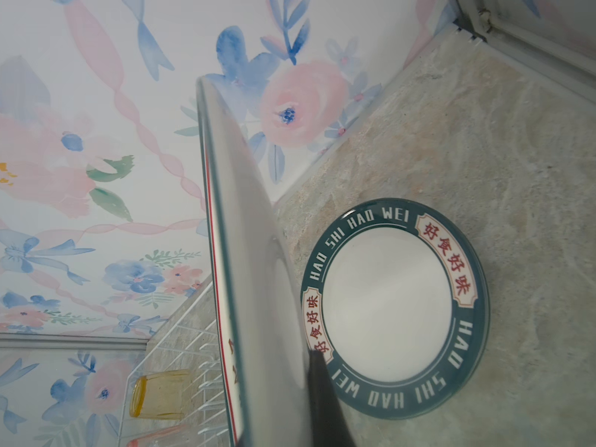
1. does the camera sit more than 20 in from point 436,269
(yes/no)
no
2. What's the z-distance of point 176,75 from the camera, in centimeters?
around 33.6 cm
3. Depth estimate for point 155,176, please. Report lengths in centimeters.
around 44.0 cm
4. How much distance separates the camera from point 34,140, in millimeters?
around 358 mm
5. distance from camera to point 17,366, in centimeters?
around 69.0 cm
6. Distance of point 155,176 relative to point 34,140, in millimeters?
around 161 mm
